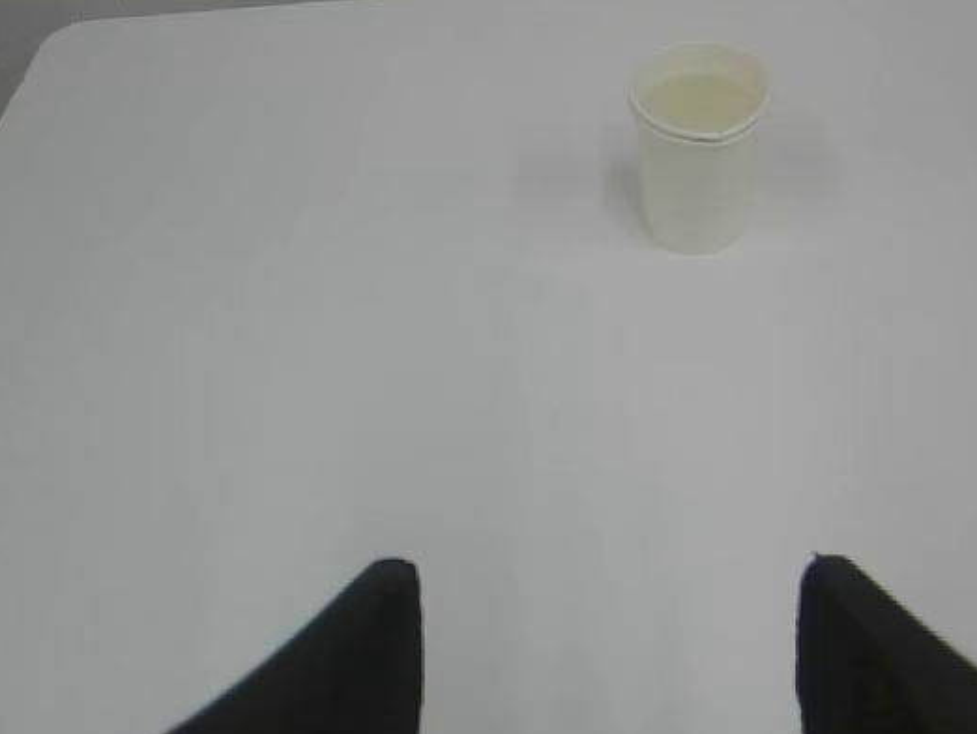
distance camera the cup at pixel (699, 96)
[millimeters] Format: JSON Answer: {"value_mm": 470}
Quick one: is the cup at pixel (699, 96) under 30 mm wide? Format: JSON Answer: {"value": false}
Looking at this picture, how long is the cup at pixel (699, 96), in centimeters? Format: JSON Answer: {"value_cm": 10.4}
